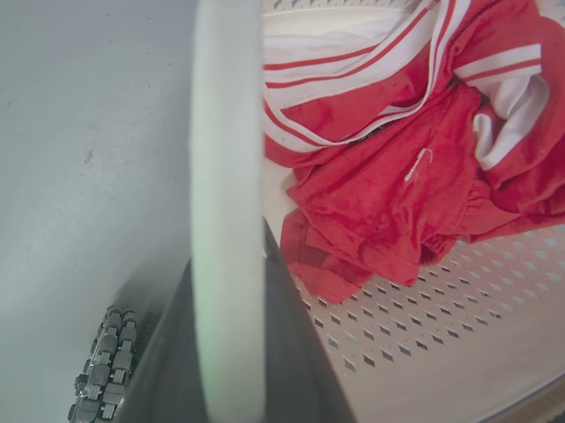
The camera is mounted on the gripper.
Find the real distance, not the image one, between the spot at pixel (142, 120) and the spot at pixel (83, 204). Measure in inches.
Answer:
5.8 inches
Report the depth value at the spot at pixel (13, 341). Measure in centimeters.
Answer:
38.8 centimeters
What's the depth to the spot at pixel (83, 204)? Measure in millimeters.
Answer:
373 millimeters
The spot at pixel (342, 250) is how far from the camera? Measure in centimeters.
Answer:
23.2 centimeters
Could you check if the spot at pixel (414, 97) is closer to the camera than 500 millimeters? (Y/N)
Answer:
Y
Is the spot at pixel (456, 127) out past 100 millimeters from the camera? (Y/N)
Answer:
Y
